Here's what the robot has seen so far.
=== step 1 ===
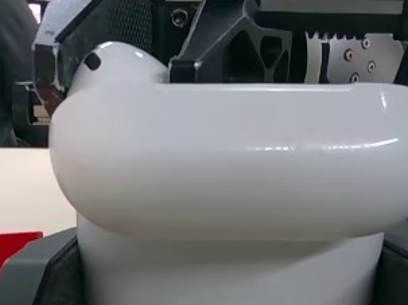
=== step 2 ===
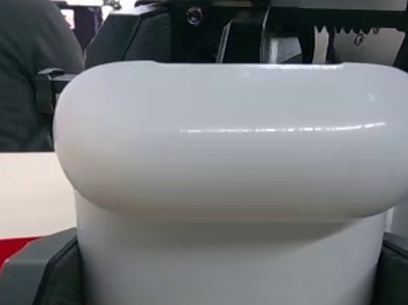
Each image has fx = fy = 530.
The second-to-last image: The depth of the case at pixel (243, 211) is 68mm.
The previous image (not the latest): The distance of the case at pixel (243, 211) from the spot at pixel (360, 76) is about 169mm.
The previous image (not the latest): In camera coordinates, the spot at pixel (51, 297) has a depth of 72mm.
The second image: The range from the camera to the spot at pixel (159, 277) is 84mm.
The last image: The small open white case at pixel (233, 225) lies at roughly 81mm from the camera.
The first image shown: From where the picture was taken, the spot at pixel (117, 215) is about 71mm away.
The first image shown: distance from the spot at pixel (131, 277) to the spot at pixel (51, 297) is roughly 15mm
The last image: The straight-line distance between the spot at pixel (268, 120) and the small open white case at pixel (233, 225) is 18mm.
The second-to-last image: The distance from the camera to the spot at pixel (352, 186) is 69mm.
